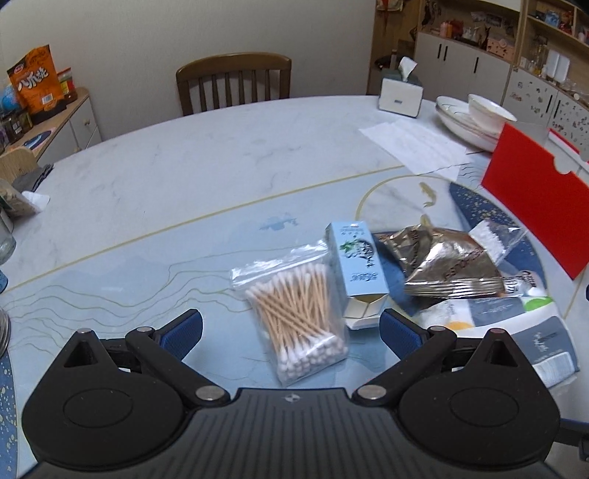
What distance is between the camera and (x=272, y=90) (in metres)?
1.018

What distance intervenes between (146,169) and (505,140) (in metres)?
0.494

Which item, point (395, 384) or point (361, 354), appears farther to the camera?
point (361, 354)

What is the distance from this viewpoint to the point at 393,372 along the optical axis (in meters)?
0.068

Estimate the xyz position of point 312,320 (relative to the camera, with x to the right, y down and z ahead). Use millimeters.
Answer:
(14, 47, 169)

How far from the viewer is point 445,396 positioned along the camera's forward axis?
0.052 m

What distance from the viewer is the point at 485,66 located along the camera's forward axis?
138.2cm

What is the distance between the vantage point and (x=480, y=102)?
417mm

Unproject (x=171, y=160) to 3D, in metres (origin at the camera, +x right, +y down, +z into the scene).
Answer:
(-0.166, -0.119, 0.347)

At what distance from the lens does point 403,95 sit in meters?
0.464

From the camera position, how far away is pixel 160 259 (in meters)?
0.230

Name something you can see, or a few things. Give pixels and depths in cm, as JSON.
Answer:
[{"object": "paper sheet", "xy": [418, 146], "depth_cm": 38.9}, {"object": "chair", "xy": [235, 64], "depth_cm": 89.2}, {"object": "tissue box", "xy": [401, 92], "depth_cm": 46.2}, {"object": "gold foil packet", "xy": [447, 262], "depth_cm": 17.6}, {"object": "light blue carton", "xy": [355, 271], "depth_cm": 18.5}, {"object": "bowl", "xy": [475, 118], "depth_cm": 40.6}]

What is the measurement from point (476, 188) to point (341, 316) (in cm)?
30.9

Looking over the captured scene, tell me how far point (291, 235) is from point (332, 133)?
0.778ft

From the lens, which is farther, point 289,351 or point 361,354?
point 361,354

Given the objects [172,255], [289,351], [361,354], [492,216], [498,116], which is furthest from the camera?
[498,116]

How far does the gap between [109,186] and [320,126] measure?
0.334m

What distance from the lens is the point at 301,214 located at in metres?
0.272
